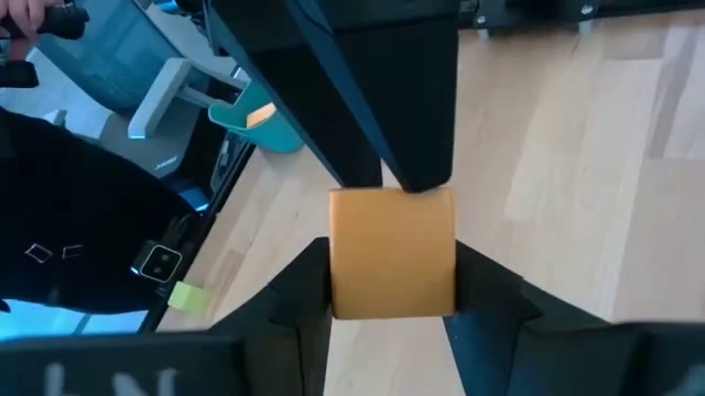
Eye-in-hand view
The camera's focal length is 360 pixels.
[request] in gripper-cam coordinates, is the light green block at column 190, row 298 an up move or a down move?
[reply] down
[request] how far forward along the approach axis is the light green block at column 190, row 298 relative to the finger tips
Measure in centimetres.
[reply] 26.8
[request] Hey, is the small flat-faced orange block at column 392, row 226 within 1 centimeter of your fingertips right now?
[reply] No.
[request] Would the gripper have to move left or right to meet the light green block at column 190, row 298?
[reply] left
